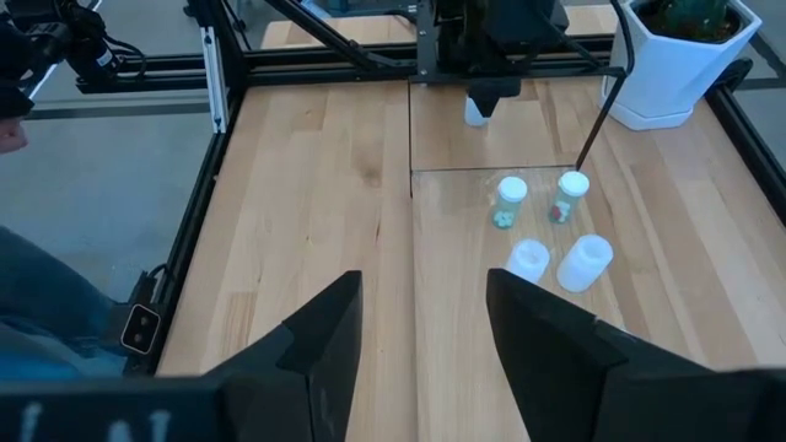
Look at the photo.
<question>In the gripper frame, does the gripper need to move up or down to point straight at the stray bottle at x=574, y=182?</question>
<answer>down</answer>
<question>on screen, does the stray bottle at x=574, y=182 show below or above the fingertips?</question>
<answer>above</answer>
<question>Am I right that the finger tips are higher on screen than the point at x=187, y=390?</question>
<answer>yes</answer>
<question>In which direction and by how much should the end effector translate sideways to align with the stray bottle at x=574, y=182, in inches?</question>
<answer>6.6 in to the right</answer>
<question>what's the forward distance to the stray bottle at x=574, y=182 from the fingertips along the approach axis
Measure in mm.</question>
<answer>approximately 283 mm</answer>
